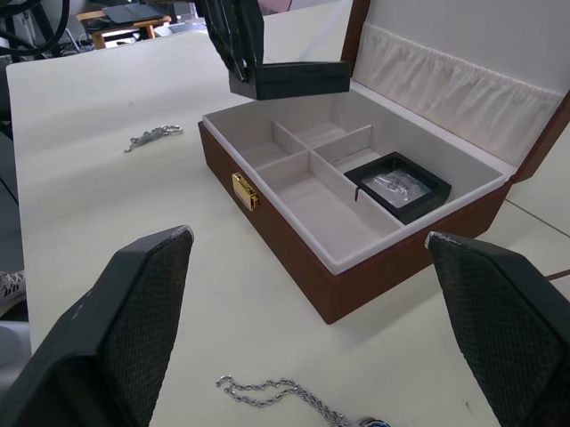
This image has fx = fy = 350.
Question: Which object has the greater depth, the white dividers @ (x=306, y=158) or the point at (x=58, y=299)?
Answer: The white dividers @ (x=306, y=158) is more distant.

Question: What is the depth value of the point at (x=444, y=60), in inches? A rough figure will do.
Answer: Approximately 12 in.

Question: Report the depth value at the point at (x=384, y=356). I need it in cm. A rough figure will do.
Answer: About 22 cm from the camera.

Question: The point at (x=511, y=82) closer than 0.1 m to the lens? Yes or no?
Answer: no

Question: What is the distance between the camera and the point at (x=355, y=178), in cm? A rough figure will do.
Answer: 31 cm from the camera.

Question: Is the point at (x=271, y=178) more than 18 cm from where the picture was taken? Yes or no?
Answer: yes

